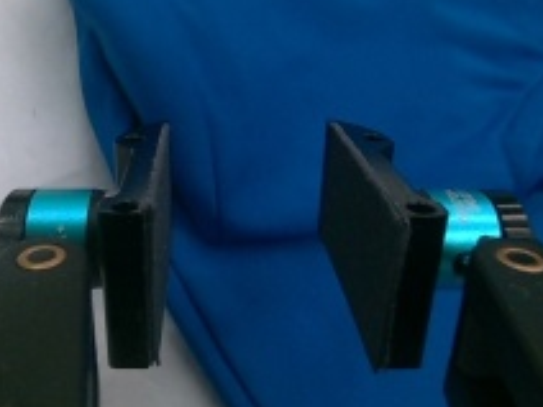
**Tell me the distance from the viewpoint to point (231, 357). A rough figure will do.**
Close to 12 cm.

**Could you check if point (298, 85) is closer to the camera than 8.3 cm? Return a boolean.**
False

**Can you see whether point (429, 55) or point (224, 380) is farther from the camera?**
Point (429, 55), it's more distant.

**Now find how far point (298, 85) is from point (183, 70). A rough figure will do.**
My estimate is 4 cm.

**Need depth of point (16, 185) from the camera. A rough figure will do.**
Depth: 12 cm.

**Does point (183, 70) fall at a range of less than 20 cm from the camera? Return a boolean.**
True

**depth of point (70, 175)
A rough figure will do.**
It's about 13 cm away.

